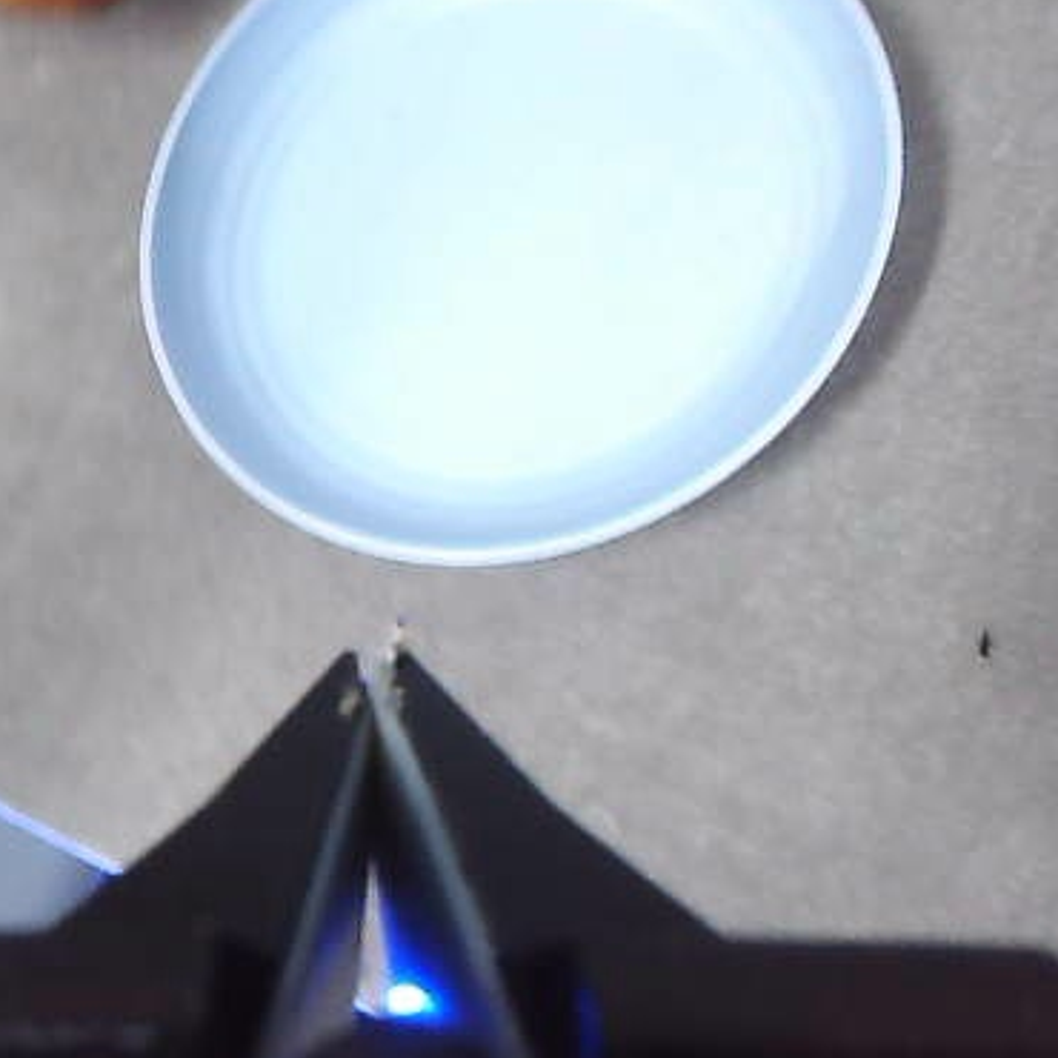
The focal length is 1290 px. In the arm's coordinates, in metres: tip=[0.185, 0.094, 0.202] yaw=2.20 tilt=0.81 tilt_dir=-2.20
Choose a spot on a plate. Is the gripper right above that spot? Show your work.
Plate: at (518, 213)
Where the gripper would land: (633, 878)
Gap right in the image ≈ -0.018 m
Gap up in the image ≈ 0.173 m
Image right, in the arm's axes = (cos(yaw), sin(yaw)) = (cos(2.20), sin(2.20)) = (-0.589, 0.808)
Image up, in the arm's axes = (-sin(yaw), cos(yaw)) = (-0.808, -0.589)
Move = gap right × image right + gap up × image up = -0.018 × (-0.589, 0.808) + 0.173 × (-0.808, -0.589) = (-0.129, -0.116) m
Goal = tip + move = (0.185, 0.094) + (-0.129, -0.116) = (0.056, -0.022) m
Distance to move = √((-0.129)² + (-0.116)²) = 0.173 m
Lined up (within 0.02 m)? 0.173 ≥ 0.02, so no
